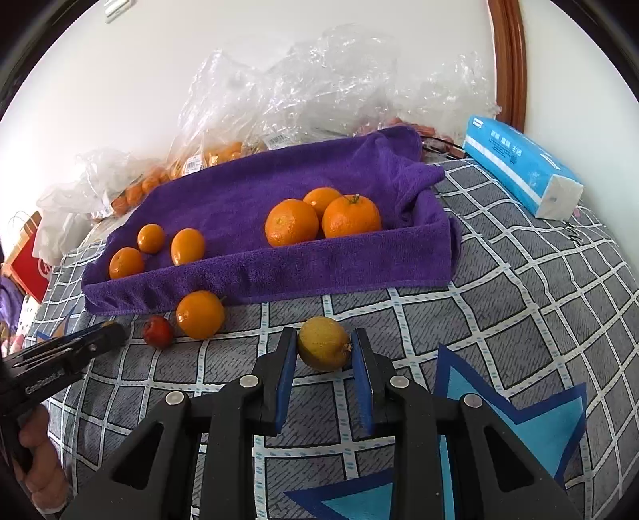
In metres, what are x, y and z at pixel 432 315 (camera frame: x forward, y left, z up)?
(0.138, -0.066, -0.026)

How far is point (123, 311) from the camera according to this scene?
16.8 centimetres

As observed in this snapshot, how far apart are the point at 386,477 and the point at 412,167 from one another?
0.711ft

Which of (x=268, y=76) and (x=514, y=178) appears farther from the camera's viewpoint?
(x=268, y=76)

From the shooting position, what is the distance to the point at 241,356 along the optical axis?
5.38 inches

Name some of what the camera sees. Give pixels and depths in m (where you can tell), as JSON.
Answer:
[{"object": "red box", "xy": [28, 260]}, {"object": "blue tissue pack", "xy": [523, 172], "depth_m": 0.174}, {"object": "small red fruit", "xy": [158, 331], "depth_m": 0.137}, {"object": "purple towel-lined tray", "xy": [280, 272], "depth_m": 0.150}]

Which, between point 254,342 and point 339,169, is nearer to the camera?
point 254,342

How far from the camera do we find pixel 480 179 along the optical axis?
0.222 metres

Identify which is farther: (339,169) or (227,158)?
(227,158)

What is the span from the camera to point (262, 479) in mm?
82

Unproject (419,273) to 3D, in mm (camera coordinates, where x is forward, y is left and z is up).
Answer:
(146, -59, 0)

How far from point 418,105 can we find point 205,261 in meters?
0.401

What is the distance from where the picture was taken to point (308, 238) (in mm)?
173

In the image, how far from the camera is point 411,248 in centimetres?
14.0

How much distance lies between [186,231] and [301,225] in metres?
0.105

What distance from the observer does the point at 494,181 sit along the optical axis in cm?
21.0

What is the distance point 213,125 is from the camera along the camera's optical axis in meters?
0.334

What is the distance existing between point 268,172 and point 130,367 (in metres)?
0.267
